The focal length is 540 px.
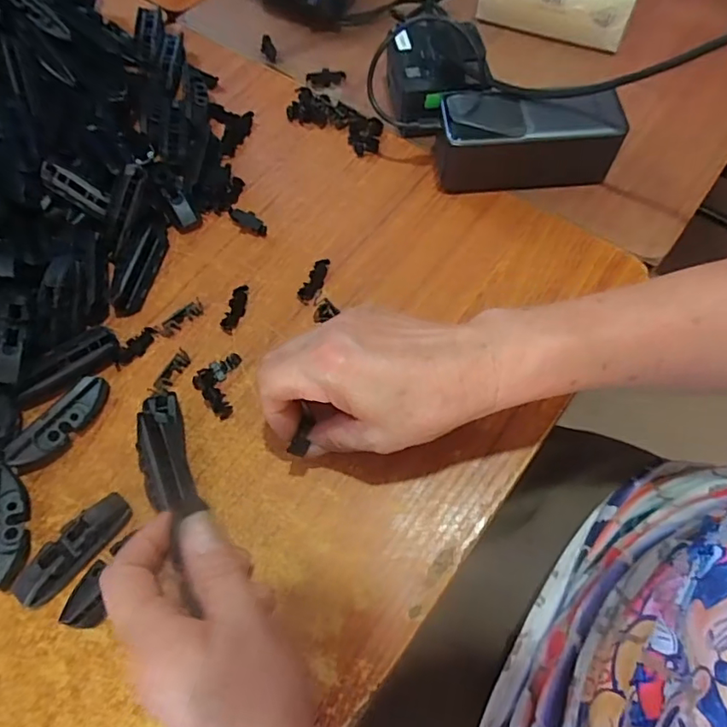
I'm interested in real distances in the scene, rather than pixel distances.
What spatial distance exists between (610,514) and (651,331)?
0.630 feet

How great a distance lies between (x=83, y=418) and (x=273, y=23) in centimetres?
41.8

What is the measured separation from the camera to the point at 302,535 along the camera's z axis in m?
0.321

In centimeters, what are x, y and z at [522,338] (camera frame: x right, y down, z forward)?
(8.0, -1.3, 27.2)

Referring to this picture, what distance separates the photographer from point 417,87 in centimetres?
41.5

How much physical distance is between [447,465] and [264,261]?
20.1 cm

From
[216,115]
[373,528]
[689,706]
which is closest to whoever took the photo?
[689,706]

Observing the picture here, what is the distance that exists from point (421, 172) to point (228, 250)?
0.543 feet

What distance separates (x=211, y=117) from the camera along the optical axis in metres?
0.472

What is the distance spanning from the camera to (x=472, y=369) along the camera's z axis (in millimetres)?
266

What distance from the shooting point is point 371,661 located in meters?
0.292

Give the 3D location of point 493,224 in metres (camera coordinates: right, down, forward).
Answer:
(0.099, -0.105, 0.411)

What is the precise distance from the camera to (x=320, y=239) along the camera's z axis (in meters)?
0.414

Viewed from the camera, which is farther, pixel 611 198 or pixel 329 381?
pixel 611 198

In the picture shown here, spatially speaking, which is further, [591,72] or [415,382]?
[591,72]

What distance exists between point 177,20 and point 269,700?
0.602m

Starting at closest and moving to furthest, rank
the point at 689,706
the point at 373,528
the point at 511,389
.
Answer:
1. the point at 689,706
2. the point at 511,389
3. the point at 373,528

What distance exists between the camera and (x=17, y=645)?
304 millimetres

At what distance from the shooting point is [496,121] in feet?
1.268

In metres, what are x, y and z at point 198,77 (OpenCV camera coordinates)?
(-0.145, -0.252, 0.478)

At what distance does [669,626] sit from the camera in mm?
243

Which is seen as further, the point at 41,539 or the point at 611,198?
the point at 611,198

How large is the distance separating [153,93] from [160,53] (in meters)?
0.057
